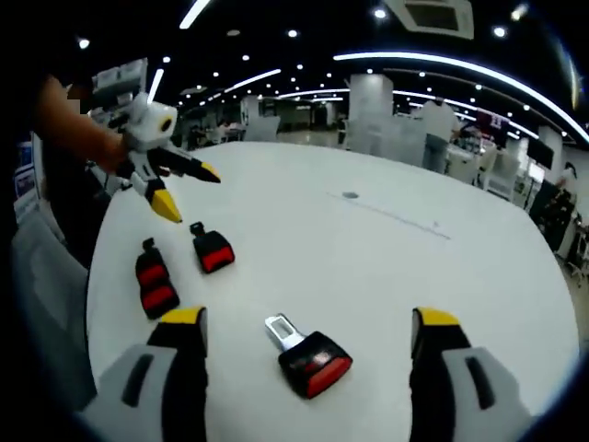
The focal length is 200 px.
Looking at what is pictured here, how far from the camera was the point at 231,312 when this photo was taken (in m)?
0.19

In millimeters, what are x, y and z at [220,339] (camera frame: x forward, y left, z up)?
(161, 84, -118)

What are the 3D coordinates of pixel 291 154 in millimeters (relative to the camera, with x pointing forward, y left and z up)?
(945, 54, 359)

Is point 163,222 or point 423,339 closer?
point 423,339

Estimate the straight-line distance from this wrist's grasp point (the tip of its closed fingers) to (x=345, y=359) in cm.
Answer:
5.4

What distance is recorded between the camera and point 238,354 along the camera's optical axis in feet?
0.49

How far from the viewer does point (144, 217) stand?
392 mm

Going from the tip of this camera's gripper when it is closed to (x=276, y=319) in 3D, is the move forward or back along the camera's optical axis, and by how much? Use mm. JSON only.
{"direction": "forward", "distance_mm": 55}

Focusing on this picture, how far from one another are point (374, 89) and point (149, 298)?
603.2 cm

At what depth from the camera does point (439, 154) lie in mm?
1866

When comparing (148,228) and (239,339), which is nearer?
(239,339)

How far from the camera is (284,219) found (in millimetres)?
368

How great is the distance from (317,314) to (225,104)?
697.3cm

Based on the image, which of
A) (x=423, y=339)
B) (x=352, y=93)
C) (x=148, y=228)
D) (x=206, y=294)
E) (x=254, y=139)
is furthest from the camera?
(x=352, y=93)

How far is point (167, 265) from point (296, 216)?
0.834ft

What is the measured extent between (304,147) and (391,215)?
88.9 centimetres

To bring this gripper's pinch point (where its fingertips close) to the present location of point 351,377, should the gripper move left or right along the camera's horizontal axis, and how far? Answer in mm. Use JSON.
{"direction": "right", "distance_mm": 40}

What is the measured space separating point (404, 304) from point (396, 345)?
5.8 centimetres

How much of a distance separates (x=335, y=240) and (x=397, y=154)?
91.8cm

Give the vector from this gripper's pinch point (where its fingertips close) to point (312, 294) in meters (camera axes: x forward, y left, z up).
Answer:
(0.092, -0.008, -0.020)

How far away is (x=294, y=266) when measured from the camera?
260 mm

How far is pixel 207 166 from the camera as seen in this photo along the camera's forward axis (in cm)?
27.6

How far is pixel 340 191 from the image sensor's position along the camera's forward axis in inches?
19.51

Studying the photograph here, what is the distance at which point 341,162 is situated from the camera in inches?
30.81

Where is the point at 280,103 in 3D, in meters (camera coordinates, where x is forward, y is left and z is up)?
(5.457, 0.711, 3.971)

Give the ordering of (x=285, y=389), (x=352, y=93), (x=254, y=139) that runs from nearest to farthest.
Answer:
(x=285, y=389) → (x=254, y=139) → (x=352, y=93)

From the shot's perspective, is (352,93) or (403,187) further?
(352,93)
